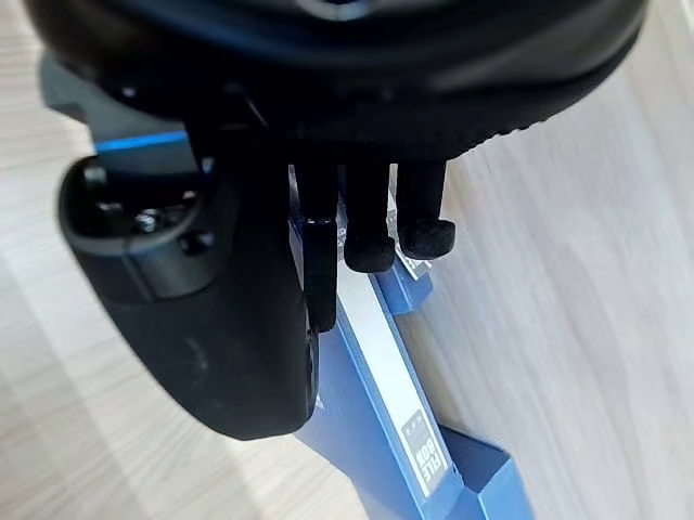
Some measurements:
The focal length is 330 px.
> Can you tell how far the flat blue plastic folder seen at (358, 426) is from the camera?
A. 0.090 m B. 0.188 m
B. 0.188 m
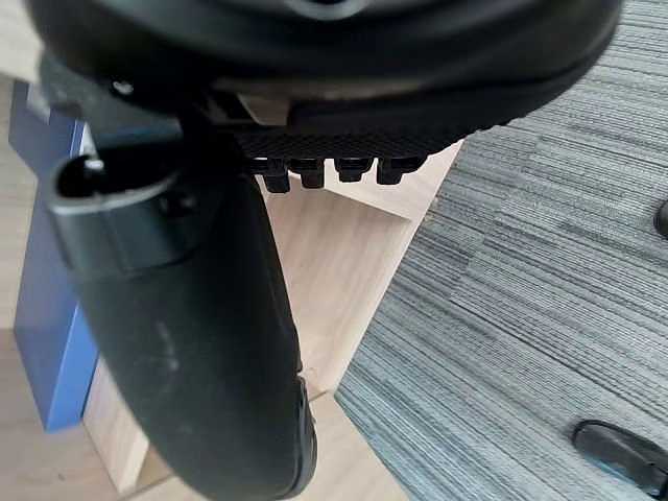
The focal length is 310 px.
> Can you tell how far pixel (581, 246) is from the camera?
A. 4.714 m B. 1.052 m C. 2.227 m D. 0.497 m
D. 0.497 m
